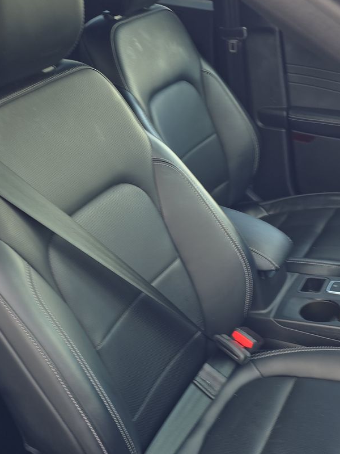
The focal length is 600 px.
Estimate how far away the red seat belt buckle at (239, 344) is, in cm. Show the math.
Edge pixels: (215, 335), (246, 362)
Physical size ~ 7.8 cm
Size in the image = sqrt((246 - 215)**2 + (362 - 335)**2) = 41 px
Depth = focal length * physical size / size in the image = 600 * 7.8 / 41 = 114.1 cm
